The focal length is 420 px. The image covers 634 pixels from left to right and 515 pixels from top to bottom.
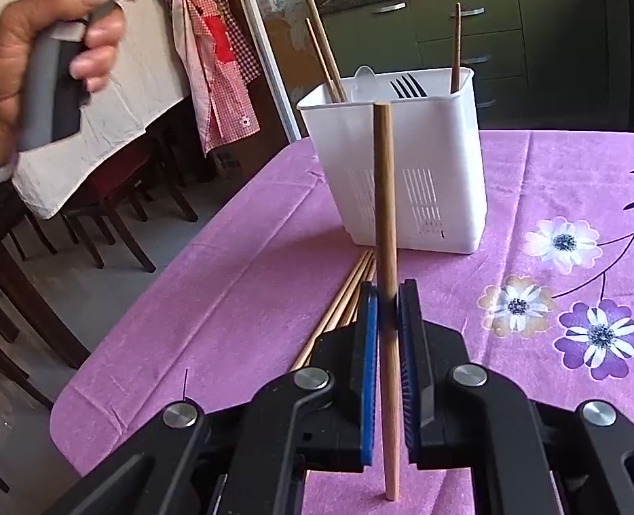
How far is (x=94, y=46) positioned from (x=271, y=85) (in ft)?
3.984

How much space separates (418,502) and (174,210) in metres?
2.282

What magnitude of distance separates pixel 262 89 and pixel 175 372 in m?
1.181

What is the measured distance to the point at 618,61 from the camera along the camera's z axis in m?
1.247

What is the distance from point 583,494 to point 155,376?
39.1cm

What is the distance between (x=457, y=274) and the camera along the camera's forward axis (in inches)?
13.87

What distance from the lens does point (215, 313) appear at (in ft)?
1.380

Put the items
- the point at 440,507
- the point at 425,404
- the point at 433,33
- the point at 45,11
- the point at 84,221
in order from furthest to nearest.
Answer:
the point at 84,221 → the point at 433,33 → the point at 440,507 → the point at 45,11 → the point at 425,404

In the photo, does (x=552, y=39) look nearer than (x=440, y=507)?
No

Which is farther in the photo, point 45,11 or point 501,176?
point 501,176

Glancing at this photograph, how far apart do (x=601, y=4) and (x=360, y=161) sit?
170.7 centimetres

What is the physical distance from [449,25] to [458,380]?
5.973 feet

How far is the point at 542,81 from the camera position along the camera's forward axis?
154.8 centimetres

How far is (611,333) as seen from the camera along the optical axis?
0.818ft

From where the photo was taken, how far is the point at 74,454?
1.071ft

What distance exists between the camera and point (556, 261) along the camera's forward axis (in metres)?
0.319

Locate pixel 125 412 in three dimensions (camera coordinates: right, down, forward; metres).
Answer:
(-0.186, 0.152, 0.354)

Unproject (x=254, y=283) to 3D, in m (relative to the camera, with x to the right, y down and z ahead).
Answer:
(-0.065, 0.028, 0.438)

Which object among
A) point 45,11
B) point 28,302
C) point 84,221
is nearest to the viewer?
point 45,11

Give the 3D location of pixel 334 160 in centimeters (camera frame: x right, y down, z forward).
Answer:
(1.5, -8.4, 35.9)

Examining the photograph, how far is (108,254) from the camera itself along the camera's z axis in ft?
7.151

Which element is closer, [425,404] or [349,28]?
[425,404]

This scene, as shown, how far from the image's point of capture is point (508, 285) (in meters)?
0.321
